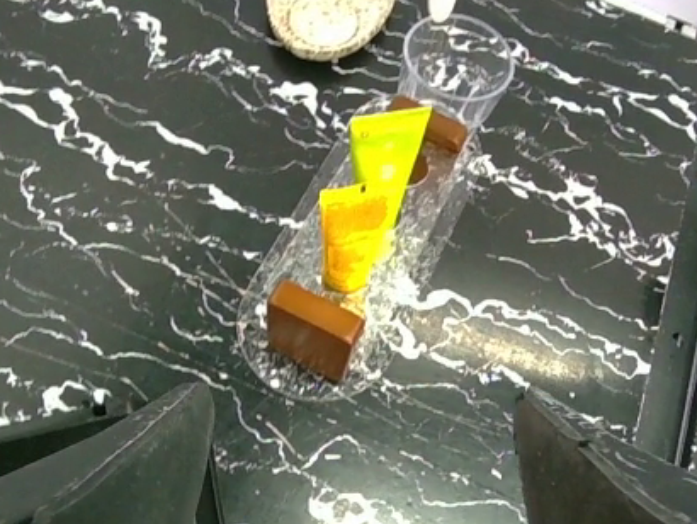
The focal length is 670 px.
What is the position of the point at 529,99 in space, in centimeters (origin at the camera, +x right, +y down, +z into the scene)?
(16.6, -14.7, 61.4)

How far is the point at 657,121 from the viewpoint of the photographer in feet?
2.038

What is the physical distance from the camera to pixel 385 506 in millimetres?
430

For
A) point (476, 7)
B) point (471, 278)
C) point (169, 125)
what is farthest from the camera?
point (476, 7)

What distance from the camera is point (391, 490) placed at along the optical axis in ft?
1.428

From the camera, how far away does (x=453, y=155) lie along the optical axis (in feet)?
1.582

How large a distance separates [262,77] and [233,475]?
34.0 centimetres

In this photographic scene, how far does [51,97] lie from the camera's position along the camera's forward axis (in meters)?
0.555

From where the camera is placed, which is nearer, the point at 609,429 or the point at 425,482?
the point at 425,482

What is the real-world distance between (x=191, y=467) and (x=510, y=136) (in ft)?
1.687

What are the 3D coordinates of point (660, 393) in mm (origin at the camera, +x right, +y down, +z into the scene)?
(242, 102, 498)

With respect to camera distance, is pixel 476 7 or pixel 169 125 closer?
pixel 169 125

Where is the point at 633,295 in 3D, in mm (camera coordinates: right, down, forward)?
(231, 27, 529)

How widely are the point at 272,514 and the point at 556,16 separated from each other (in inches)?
21.34

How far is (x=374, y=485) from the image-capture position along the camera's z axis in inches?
17.14

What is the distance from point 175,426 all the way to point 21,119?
0.497m

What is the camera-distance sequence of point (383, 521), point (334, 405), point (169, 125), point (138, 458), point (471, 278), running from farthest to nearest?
point (169, 125)
point (471, 278)
point (334, 405)
point (383, 521)
point (138, 458)

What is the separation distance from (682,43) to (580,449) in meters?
0.695

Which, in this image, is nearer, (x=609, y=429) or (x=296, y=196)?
(x=609, y=429)

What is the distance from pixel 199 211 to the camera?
0.520 meters

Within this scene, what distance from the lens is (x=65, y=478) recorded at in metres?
0.088

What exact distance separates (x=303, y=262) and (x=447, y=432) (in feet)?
0.517

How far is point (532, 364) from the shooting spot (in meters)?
0.490
